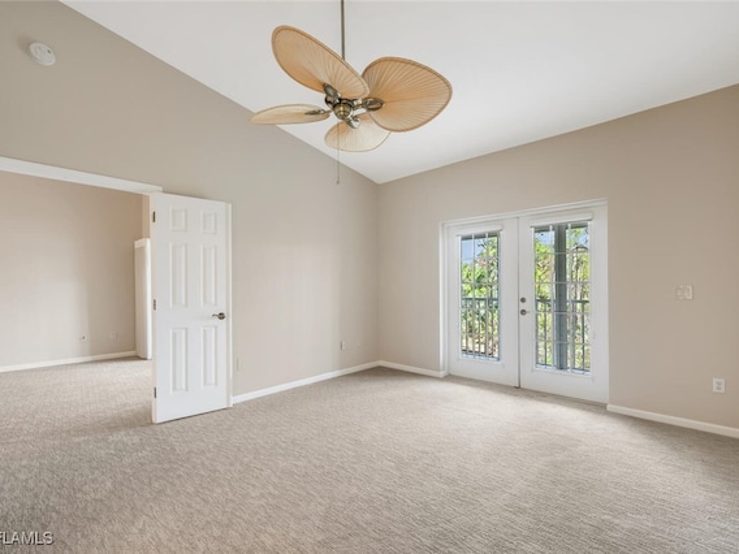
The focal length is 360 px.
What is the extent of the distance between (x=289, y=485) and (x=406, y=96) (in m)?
2.40

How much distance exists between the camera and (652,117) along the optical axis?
10.7 feet

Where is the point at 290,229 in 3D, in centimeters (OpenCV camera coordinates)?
(-97, -59, 457)

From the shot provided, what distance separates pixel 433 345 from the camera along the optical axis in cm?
503

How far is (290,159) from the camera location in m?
4.57

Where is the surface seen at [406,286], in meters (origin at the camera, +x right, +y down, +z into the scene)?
(0.55, 0.14, 5.36)

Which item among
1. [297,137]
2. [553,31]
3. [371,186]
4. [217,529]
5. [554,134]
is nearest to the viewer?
[217,529]

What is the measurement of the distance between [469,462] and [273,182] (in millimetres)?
3569

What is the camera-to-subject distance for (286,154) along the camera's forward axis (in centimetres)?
452

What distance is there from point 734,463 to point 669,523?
111cm

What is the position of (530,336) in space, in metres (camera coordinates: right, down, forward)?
(1.89, 0.69, 4.22)

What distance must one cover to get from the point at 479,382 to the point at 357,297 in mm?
2069

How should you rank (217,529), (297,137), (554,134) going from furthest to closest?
(297,137) → (554,134) → (217,529)

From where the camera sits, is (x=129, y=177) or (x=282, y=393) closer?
(x=129, y=177)

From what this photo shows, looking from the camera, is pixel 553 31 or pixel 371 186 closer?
pixel 553 31

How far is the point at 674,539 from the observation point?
1758 millimetres

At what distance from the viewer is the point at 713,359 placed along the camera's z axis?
9.67 ft

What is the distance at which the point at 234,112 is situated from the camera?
404 cm

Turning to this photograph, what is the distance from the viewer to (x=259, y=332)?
4239 millimetres

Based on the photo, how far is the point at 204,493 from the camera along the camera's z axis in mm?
2268

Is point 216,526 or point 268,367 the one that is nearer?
point 216,526

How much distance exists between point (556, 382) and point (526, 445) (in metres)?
1.51

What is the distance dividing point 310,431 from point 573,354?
9.47 ft
